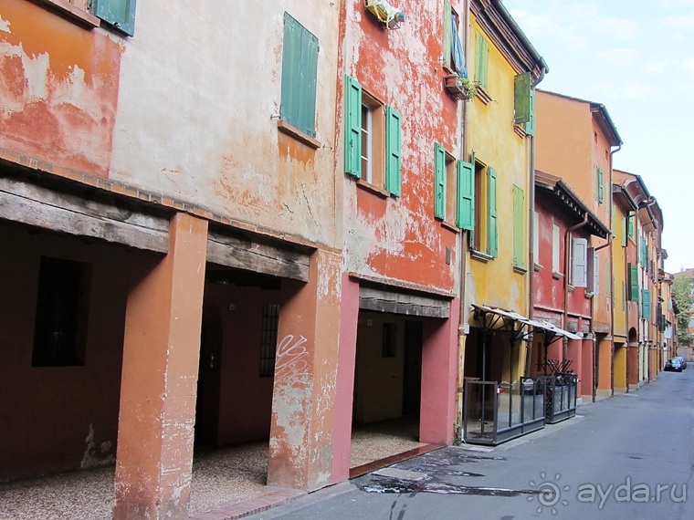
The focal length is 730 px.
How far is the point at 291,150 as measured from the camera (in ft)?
26.9

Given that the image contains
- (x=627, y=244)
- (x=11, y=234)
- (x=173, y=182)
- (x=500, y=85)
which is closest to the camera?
(x=173, y=182)

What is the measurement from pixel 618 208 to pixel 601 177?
16.7 feet

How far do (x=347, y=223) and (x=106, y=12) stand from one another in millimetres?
4496

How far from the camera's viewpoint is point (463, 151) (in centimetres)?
1368

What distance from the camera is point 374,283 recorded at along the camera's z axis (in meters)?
10.1

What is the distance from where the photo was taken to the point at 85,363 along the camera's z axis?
8.80 metres

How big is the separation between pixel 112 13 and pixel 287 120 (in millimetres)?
2735

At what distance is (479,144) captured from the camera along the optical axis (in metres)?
14.9

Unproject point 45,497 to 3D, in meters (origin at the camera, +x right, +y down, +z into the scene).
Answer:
(-2.99, 2.35, 7.20)

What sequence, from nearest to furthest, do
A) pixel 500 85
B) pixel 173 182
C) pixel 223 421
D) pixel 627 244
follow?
pixel 173 182, pixel 223 421, pixel 500 85, pixel 627 244

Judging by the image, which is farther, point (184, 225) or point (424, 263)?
point (424, 263)

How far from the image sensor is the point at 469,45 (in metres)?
14.5

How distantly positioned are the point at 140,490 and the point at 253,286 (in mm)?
5014

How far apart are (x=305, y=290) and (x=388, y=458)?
12.6ft

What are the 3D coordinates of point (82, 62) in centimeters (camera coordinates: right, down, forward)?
(-197, -147, 542)

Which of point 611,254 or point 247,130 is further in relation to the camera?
point 611,254

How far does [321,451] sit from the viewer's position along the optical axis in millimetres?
8688

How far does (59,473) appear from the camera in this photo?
8.31 m

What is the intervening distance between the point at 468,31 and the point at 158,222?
10.0 metres

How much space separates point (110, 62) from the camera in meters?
5.64

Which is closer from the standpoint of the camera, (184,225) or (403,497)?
(184,225)

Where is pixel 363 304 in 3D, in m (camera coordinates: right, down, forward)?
(0.23, 0.60, 9.91)
